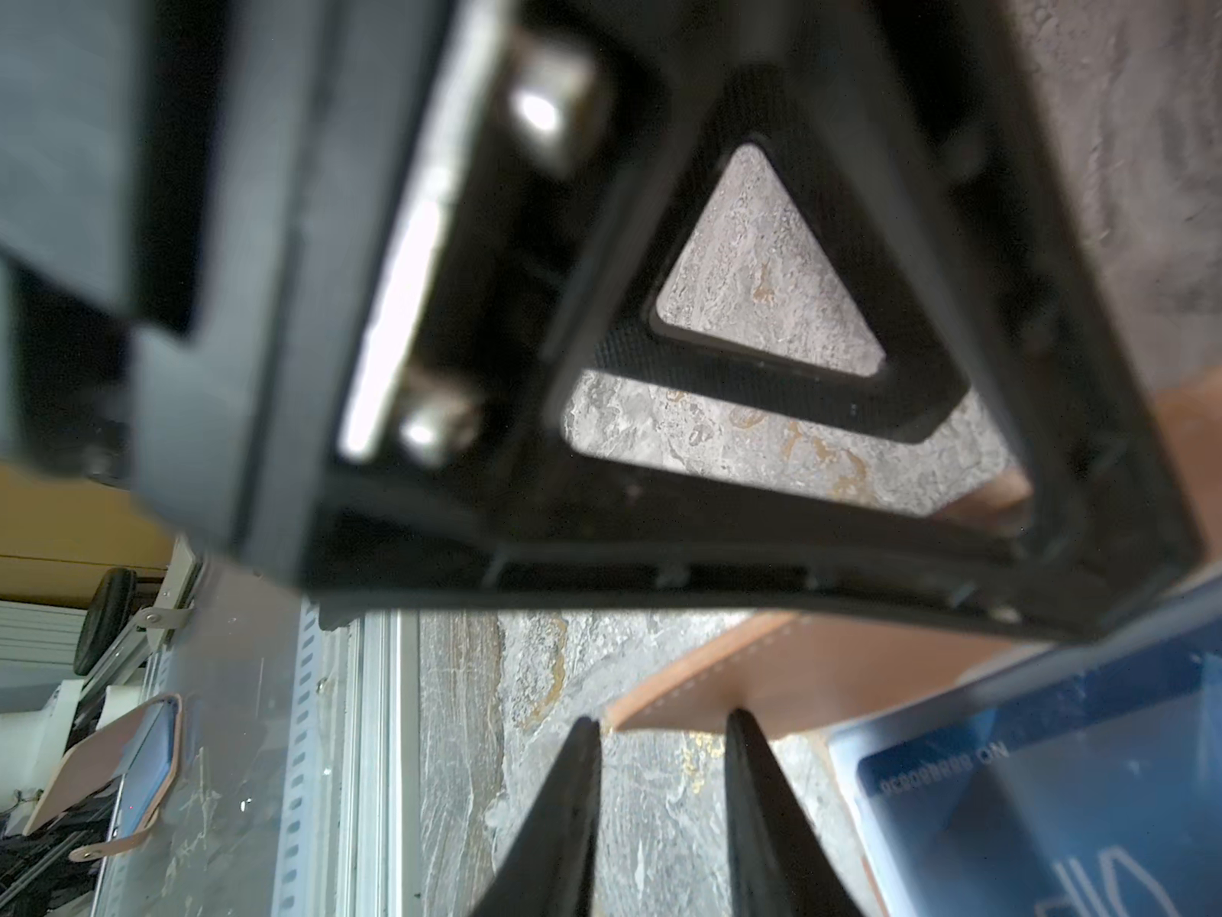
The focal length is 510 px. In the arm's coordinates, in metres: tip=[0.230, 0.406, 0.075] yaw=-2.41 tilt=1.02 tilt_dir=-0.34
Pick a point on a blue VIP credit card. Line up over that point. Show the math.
Blue VIP credit card: pixel (1204, 775)
Going straight down, the gripper lands at: (651, 743)
Offset right in the picture ≈ 0.078 m
Offset up in the picture ≈ -0.004 m
Picture right, in the arm's axes = (cos(yaw), sin(yaw)) = (cos(-2.41), sin(-2.41)) = (-0.744, -0.668)
Picture up, in the arm's axes = (-sin(yaw), cos(yaw)) = (0.668, -0.744)
Move = offset right × picture right + offset up × picture up = 0.078 × (-0.744, -0.668) + (-0.004) × (0.668, -0.744) = (-0.061, -0.049) m
Target = tip + move = (0.230, 0.406) + (-0.061, -0.049) = (0.169, 0.357) m
Distance to move = √((-0.061)² + (-0.049)²) = 0.078 m
Already lined up (within 0.02 m)? 0.078 ≥ 0.02, so no
